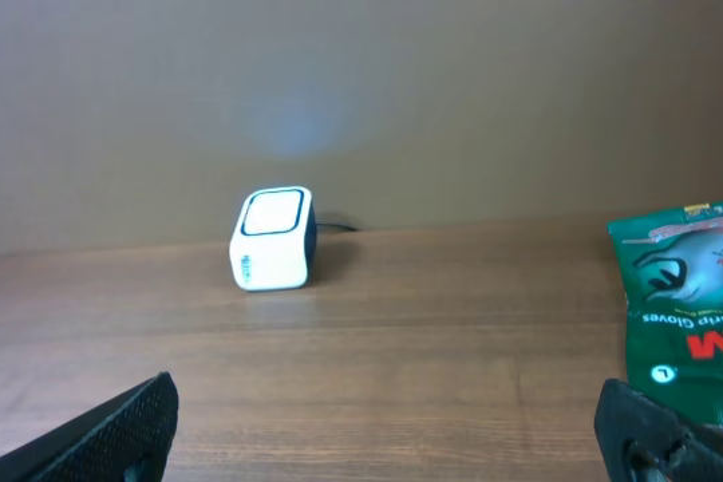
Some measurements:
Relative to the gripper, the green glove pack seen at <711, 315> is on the right.
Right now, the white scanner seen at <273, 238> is 43 centimetres from the gripper tips.
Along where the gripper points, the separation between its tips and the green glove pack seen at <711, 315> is 23 centimetres.
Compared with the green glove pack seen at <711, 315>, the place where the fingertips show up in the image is lower.
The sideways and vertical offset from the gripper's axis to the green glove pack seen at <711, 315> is 27 centimetres right and 14 centimetres down.
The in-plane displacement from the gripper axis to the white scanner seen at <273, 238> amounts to 13 centimetres left and 14 centimetres down.
